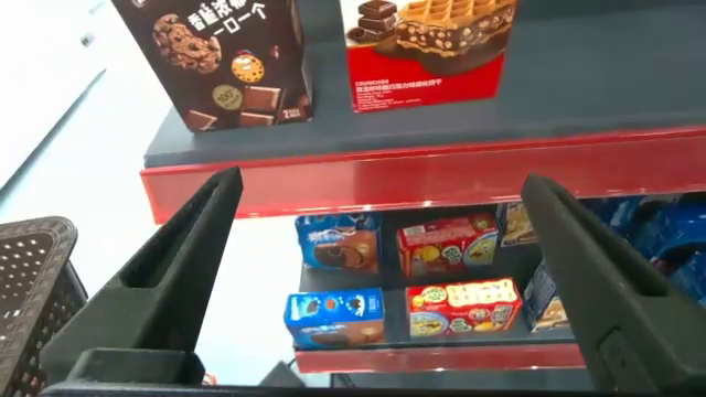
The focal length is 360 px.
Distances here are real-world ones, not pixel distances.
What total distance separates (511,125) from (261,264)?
102.6cm

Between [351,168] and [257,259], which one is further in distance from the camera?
[257,259]

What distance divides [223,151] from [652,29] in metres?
0.330

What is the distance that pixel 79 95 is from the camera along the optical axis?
185.6 centimetres

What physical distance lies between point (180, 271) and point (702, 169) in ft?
0.938

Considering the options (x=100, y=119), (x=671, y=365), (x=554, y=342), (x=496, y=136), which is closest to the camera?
(x=671, y=365)

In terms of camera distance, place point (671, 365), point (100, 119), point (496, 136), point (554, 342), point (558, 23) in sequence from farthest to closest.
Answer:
point (100, 119) > point (554, 342) > point (558, 23) > point (496, 136) > point (671, 365)

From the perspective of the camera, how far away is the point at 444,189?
0.753ft

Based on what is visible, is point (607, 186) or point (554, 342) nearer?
point (607, 186)

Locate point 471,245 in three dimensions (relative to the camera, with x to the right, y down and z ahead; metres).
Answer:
(0.176, 0.060, 0.532)

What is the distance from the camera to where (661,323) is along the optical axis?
71mm

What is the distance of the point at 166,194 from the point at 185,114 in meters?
0.055

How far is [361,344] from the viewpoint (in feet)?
1.675

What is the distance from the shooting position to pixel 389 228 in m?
0.573

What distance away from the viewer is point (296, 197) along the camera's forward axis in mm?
235

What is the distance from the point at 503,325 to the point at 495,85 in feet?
1.236

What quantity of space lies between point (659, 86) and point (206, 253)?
28.5cm

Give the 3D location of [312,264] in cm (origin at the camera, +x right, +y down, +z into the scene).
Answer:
(-6.5, 9.9, 59.9)

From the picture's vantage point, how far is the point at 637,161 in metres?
0.216

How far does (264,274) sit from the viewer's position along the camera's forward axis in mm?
1119

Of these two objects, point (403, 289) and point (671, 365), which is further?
point (403, 289)

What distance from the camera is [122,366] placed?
6.3 cm

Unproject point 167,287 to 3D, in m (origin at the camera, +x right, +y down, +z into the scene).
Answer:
(-0.040, 0.018, 0.079)
